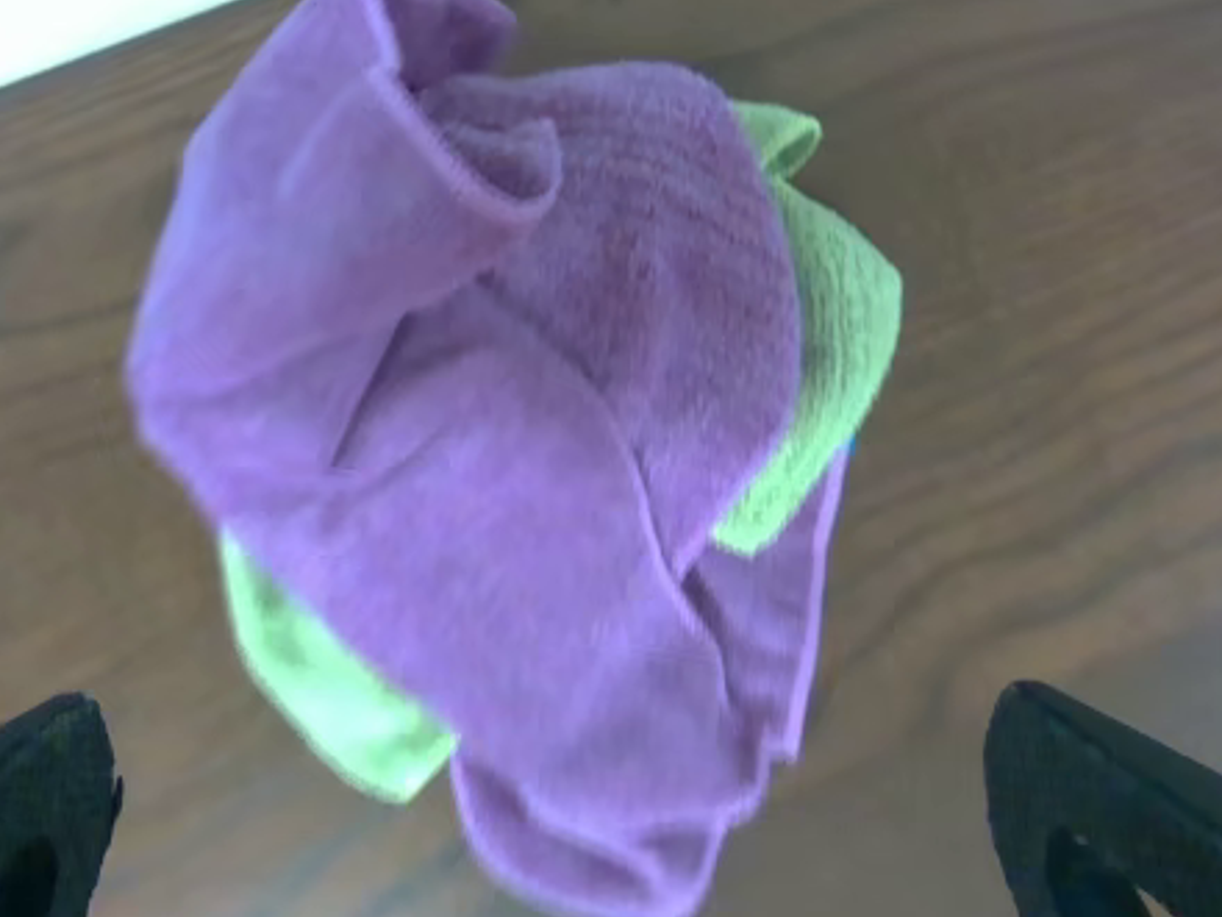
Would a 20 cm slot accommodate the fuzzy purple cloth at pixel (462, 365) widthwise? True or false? True.
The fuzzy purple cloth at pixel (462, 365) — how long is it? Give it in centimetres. About 24.6 cm.
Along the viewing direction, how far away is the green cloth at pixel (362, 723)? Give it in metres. Close to 0.249 m.
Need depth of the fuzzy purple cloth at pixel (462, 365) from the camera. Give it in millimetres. The camera is 228 mm from the fuzzy purple cloth at pixel (462, 365).
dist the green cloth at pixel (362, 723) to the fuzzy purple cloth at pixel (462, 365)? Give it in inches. I get 4.1 in.
